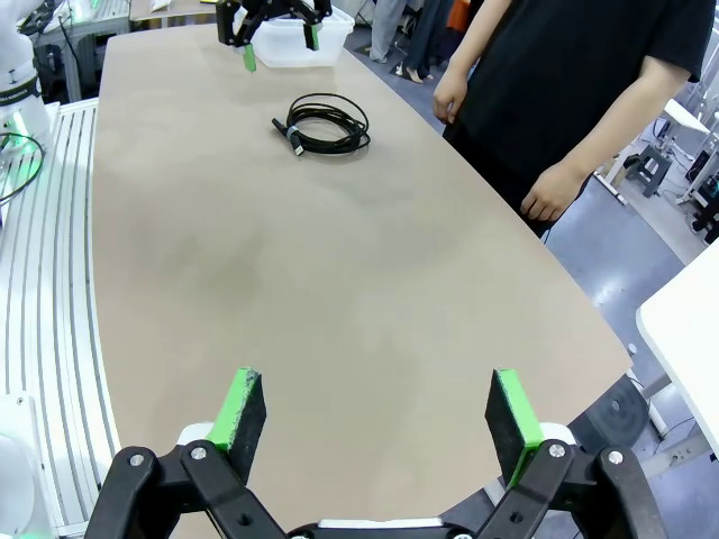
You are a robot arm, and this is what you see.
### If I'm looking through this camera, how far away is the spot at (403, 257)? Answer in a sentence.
Seen from the camera, the spot at (403, 257) lies at a depth of 19.7 in.

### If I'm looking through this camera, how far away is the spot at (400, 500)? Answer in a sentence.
Seen from the camera, the spot at (400, 500) lies at a depth of 12.4 in.

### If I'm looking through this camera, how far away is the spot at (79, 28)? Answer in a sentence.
Seen from the camera, the spot at (79, 28) lies at a depth of 51.5 in.

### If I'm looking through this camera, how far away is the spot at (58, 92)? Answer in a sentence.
Seen from the camera, the spot at (58, 92) lies at a depth of 69.9 in.

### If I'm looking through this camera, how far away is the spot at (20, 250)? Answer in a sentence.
Seen from the camera, the spot at (20, 250) lies at a depth of 20.7 in.

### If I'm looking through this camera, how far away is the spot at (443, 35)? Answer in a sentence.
Seen from the camera, the spot at (443, 35) lies at a depth of 118.8 in.

